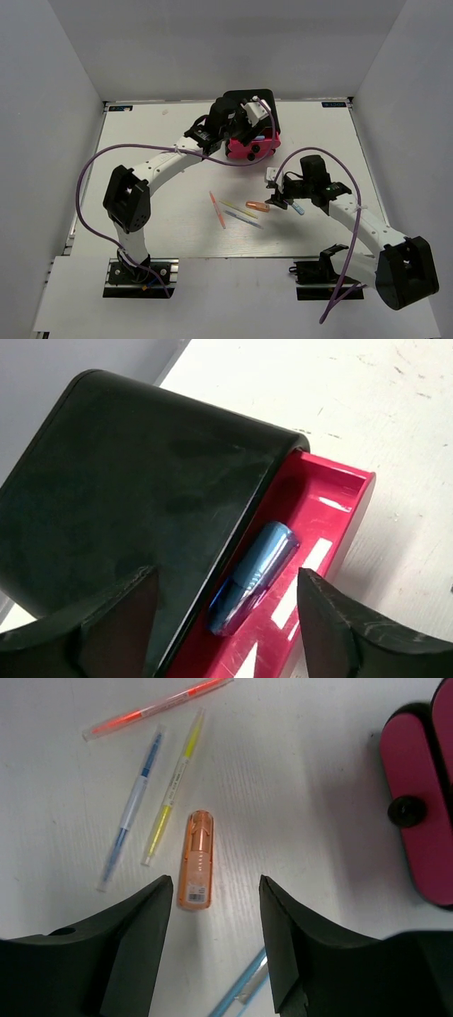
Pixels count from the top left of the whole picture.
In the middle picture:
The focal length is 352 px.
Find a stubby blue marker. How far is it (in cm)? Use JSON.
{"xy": [252, 579], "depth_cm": 22.5}
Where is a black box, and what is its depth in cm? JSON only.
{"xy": [111, 506], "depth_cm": 22.3}
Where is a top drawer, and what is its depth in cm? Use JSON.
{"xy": [330, 510], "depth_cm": 23.4}
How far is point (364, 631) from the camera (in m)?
0.080
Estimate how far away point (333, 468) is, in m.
0.212
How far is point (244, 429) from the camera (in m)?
0.216
